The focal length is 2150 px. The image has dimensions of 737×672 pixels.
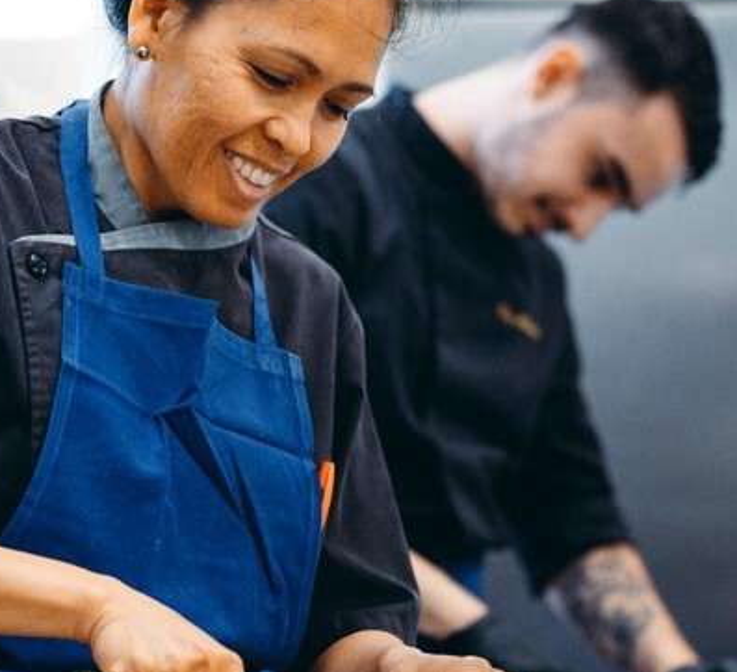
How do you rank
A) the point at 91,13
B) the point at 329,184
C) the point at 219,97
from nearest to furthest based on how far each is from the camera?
the point at 219,97, the point at 329,184, the point at 91,13

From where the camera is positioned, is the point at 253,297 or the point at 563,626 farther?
the point at 563,626

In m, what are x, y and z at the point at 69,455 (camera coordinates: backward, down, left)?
(-1.38, 0.08, 0.19)

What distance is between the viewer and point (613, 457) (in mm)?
3386

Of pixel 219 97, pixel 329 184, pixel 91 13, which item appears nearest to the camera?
pixel 219 97

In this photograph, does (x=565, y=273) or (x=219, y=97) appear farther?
(x=565, y=273)

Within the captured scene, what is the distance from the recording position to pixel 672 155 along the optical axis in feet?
9.15

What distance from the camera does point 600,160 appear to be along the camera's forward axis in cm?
277

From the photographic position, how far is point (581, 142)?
9.06 feet

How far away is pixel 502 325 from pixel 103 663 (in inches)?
65.0

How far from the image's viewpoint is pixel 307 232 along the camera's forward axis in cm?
259

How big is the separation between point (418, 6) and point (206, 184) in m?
0.25

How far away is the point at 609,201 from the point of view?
9.27 feet

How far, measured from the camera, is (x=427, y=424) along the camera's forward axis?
2708mm

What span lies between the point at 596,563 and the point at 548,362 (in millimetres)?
292

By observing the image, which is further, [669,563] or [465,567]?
[669,563]

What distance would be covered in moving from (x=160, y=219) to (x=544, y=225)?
1.35 m

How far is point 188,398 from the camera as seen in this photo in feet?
4.80

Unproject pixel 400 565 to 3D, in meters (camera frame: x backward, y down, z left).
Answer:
(-1.64, 0.18, -0.02)

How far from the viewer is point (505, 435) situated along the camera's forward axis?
112 inches

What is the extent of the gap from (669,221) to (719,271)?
111 millimetres

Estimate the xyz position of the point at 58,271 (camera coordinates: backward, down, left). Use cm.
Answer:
(-143, -4, 21)

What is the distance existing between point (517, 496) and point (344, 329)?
1392 millimetres
